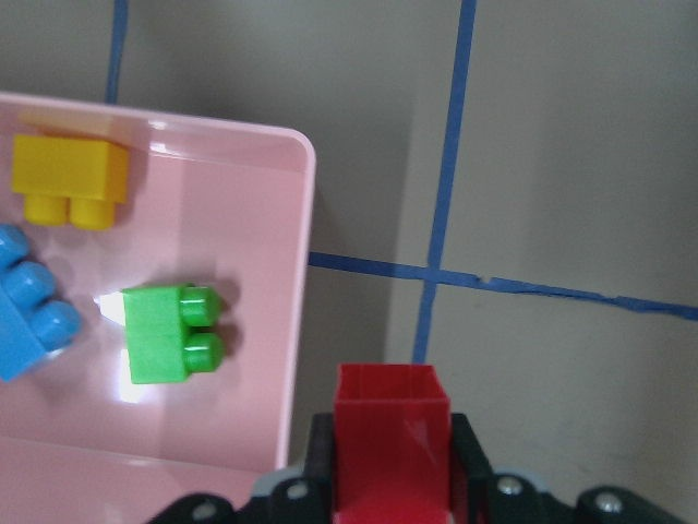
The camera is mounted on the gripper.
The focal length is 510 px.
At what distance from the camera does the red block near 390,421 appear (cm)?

13.4 cm

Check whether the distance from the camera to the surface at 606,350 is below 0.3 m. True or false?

false

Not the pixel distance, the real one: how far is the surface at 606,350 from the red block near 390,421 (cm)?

28.5 cm

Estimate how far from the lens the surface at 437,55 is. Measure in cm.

35.0 cm

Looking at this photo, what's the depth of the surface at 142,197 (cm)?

36.0 cm

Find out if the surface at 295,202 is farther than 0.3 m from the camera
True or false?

true

